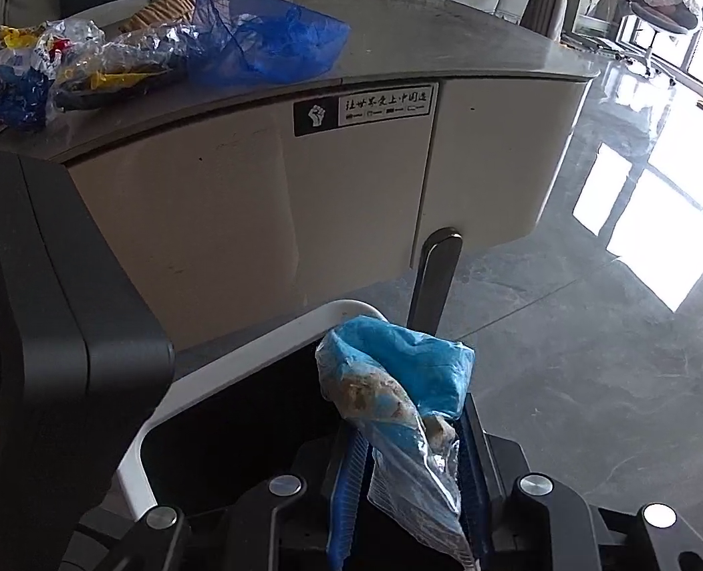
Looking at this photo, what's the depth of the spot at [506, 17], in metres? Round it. 1.59
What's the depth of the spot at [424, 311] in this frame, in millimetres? 526
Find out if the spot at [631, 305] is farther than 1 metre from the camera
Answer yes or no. No
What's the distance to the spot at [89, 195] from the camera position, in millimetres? 240
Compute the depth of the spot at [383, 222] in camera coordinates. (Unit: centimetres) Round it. 39
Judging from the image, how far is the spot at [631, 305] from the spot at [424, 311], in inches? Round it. 18
